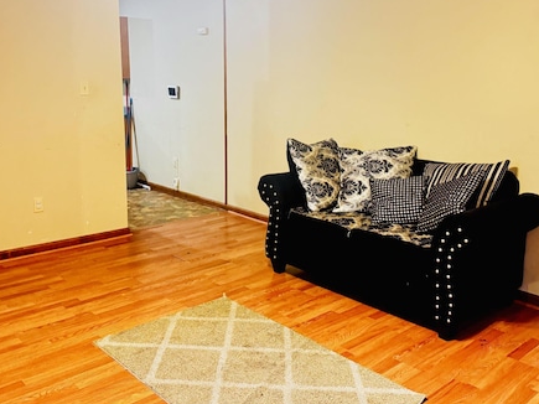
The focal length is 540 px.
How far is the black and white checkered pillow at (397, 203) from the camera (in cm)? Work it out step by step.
Endpoints: (370, 201), (423, 201)
Physical size ≈ 32.2 cm
Size in the image = 423 − 370 = 53 px
Distance = focal length × physical size / size in the image = 540 × 32.2 / 53 = 328.1 cm
